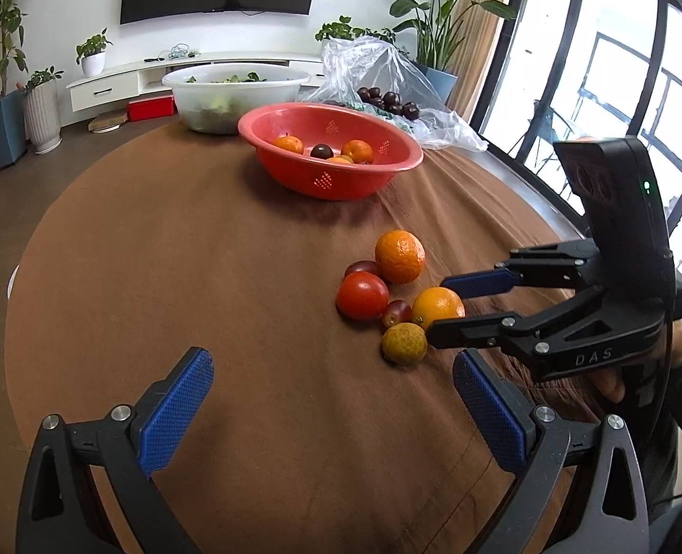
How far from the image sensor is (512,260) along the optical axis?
0.615 ft

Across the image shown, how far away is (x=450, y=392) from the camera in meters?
0.165

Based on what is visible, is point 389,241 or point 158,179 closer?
point 389,241

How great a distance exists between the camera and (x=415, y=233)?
0.272m

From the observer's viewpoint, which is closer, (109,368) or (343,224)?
(109,368)

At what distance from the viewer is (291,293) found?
0.195 meters

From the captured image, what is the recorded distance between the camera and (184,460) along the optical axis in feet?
0.357

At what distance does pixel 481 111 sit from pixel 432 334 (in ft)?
9.243

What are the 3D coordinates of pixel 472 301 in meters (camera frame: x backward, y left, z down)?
(-0.225, -0.108, 0.021)

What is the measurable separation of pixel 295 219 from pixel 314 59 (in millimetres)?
1919

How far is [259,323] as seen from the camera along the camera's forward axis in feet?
0.571

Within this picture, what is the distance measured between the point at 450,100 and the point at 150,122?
2.404 metres

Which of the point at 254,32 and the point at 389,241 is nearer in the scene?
the point at 389,241

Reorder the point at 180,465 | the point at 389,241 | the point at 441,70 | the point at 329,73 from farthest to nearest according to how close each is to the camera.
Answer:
1. the point at 441,70
2. the point at 329,73
3. the point at 389,241
4. the point at 180,465

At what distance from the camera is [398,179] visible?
0.348 meters

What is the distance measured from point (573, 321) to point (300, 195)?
9.83 inches

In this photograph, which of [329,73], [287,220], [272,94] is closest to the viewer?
[287,220]

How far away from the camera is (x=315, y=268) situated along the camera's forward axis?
0.215 meters

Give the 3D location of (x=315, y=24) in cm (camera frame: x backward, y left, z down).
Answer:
(-153.7, 16.7, -183.5)

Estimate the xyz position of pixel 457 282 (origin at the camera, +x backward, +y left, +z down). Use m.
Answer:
(-0.200, -0.084, 0.004)

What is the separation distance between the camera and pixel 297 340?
17.2 cm

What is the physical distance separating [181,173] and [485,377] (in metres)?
0.323

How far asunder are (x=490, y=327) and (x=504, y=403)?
2.92 inches
